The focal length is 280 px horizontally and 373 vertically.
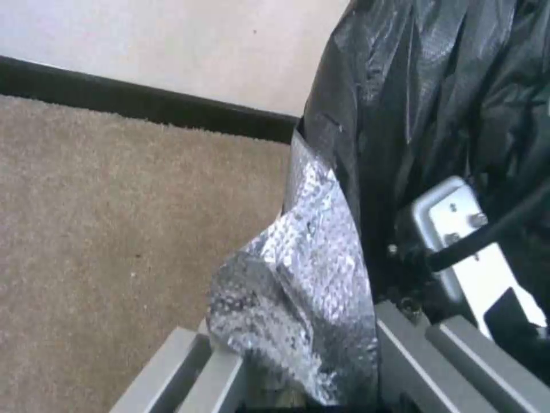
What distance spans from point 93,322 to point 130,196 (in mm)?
149

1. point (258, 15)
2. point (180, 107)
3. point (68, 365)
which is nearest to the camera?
point (68, 365)

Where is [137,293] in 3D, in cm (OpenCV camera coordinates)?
(-19.4, 9.0, 39.4)

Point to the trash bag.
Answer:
[309,287]

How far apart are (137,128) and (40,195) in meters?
0.160

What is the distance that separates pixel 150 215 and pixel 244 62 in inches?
9.46

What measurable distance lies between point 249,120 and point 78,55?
0.279 m

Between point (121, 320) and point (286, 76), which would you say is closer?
point (121, 320)

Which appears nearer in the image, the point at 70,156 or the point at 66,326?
the point at 66,326

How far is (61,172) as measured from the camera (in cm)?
42.3

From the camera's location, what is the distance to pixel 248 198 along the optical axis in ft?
1.684

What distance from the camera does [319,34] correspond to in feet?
1.451

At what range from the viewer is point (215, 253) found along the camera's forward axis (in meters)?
0.453

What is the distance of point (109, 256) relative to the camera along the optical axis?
1.316 feet

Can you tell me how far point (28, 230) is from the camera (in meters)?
0.381

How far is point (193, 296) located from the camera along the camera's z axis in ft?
1.369

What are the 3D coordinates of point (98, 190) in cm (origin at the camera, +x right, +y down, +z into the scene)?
(-27.4, -2.1, 43.1)

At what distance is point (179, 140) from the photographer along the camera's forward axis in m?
0.510
